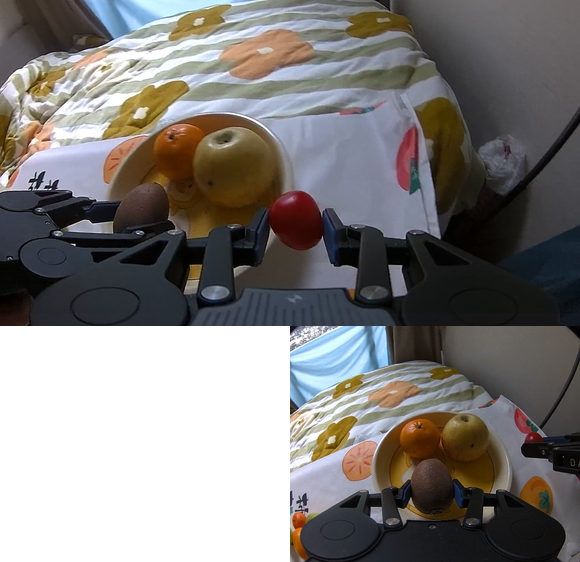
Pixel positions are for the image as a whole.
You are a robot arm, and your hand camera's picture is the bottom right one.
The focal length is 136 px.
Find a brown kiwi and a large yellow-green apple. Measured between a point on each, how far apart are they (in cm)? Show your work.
Brown kiwi: at (431, 485), depth ≈ 12.3 cm
Large yellow-green apple: at (465, 436), depth ≈ 17.1 cm
Difference in the image plane ≈ 6.7 cm
Depth difference = 17.1 − 12.3 = 4.8 cm
Straight-line distance = √(difference in the image plane² + depth difference²) = √(6.7² + 4.8²) = 8.2 cm
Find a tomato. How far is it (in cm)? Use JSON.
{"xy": [533, 436], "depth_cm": 13.2}
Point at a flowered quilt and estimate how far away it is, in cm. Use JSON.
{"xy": [380, 385], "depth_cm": 74.0}
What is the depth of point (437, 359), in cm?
113.8
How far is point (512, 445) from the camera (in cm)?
23.7
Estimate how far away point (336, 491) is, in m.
0.182
